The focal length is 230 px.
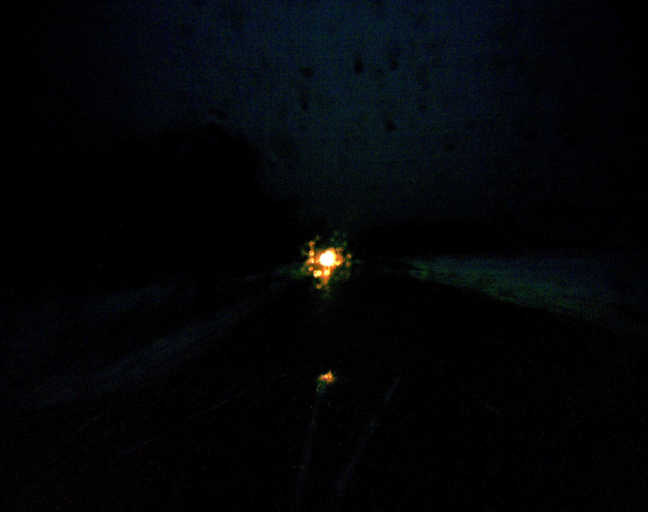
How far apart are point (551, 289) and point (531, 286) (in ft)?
3.12

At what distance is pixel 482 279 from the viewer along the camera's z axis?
47.2 ft

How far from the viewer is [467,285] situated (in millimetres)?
13642

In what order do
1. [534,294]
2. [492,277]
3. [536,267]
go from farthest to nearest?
[536,267] > [492,277] > [534,294]

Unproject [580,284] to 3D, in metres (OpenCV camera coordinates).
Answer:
(11.15, 1.13, 9.94)

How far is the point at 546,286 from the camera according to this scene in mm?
10372

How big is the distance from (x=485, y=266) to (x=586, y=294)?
1018 cm

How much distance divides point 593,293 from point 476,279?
5565 millimetres

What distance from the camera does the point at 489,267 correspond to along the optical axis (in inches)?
692

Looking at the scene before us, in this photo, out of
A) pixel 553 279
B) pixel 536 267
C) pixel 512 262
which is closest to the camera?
pixel 553 279

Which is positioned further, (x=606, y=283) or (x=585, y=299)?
(x=606, y=283)

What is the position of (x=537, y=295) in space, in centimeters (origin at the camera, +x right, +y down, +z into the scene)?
(877, 152, 941)

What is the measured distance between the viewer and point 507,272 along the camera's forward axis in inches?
588

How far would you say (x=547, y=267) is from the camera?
15.5m

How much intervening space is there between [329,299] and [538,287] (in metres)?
9.92

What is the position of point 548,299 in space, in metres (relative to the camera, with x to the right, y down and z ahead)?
(8.55, 1.56, 8.71)

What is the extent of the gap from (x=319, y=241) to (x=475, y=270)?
61303 mm

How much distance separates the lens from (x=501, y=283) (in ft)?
39.1

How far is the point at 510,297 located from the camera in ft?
33.3

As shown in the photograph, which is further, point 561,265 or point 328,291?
point 561,265

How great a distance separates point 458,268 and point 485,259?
9296 mm

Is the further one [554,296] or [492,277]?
[492,277]

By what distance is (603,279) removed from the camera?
10119 mm
